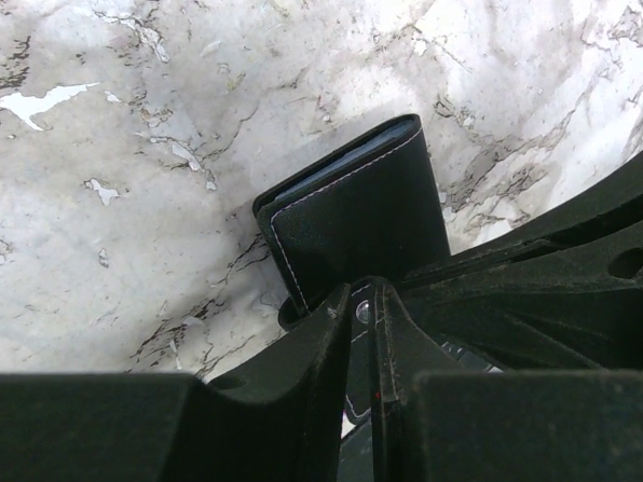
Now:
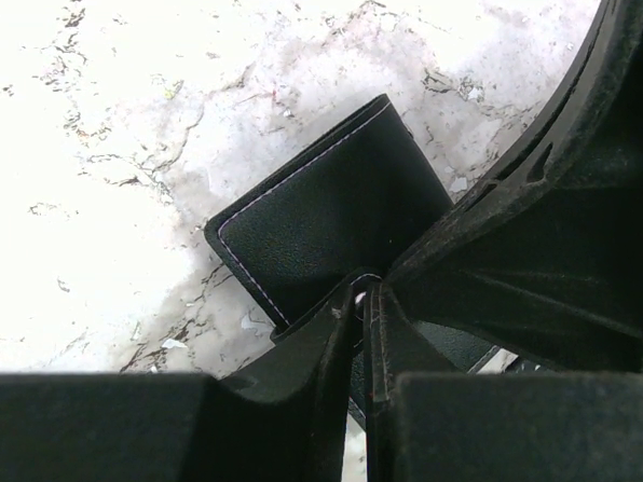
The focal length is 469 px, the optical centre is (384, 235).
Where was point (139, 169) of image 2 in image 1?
[192, 155]
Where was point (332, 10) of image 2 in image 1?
[381, 28]
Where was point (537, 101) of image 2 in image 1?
[509, 134]
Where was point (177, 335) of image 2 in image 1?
[197, 313]
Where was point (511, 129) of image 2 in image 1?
[486, 156]
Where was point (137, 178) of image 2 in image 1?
[188, 163]
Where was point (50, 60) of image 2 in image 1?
[127, 33]
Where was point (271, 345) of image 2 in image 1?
[275, 330]
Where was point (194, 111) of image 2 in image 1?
[250, 105]
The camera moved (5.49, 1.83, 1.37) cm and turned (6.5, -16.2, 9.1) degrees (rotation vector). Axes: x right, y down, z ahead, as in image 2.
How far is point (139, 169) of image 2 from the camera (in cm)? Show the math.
In image 1: (192, 155)
Lens distortion: small
Corrected for the turn = (192, 155) rotated by (-6.5, 16.2, -9.1) degrees = (330, 231)
Disparity in x = 330 - 139 = 191 px
Pixels from centre = 330 - 384 = -54 px
Depth = (focal length * move right - pixels from centre * move ahead) / disparity = (469 * 5.49 - (-54) * 1.37) / 191 = (2574.81 - (-73.98)) / 191 = 2648.79 / 191 = 13.9 cm
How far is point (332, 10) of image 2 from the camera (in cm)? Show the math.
In image 1: (381, 28)
Lens distortion: small
Corrected for the turn = (381, 28) rotated by (-6.5, 16.2, -9.1) degrees = (485, 76)
Disparity in x = 485 - 332 = 153 px
Pixels from centre = 485 - 384 = 101 px
Depth = (focal length * move right - pixels from centre * move ahead) / disparity = (469 * 5.49 - 101 * 1.37) / 153 = (2574.81 - 138.37) / 153 = 2436.44 / 153 = 15.9 cm
